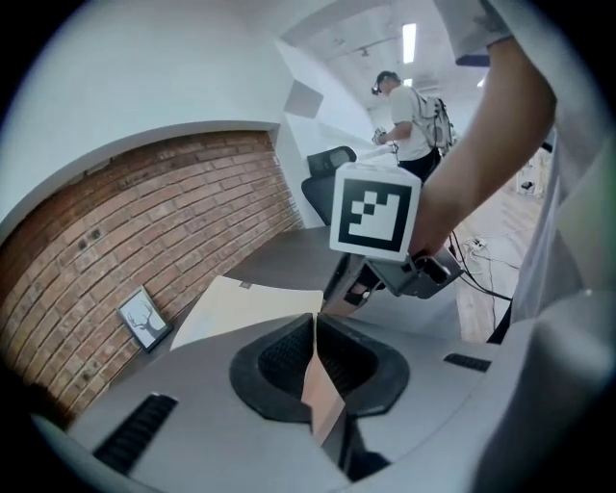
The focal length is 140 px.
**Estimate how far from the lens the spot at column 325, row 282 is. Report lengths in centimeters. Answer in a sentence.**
The range from the camera to the spot at column 325, row 282 is 36.0 cm.

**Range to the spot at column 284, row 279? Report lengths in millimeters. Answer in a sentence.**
Relative to the camera, the spot at column 284, row 279 sits at a depth of 437 mm.

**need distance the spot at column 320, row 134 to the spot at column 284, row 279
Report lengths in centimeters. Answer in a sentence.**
distance from the spot at column 320, row 134 to the spot at column 284, row 279 is roughly 118.9 cm

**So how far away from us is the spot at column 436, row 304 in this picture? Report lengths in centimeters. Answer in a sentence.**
The distance from the camera to the spot at column 436, row 304 is 19.3 cm.

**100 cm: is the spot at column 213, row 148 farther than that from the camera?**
No.

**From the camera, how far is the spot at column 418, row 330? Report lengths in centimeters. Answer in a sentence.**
The spot at column 418, row 330 lies at roughly 17.4 cm from the camera.

